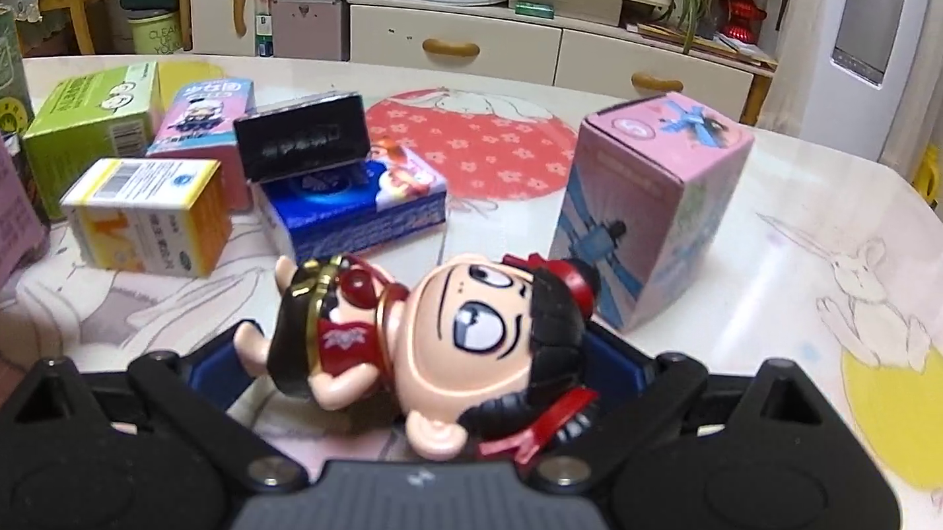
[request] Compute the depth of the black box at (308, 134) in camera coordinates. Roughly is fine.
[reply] 16 cm.
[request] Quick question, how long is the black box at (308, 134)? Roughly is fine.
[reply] 4 cm.
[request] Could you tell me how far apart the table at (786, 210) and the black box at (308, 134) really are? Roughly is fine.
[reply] 26 cm.
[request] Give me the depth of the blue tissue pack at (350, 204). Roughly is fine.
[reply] 17 cm.
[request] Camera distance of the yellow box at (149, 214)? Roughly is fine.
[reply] 15 cm.
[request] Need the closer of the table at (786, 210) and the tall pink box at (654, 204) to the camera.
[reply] The tall pink box.
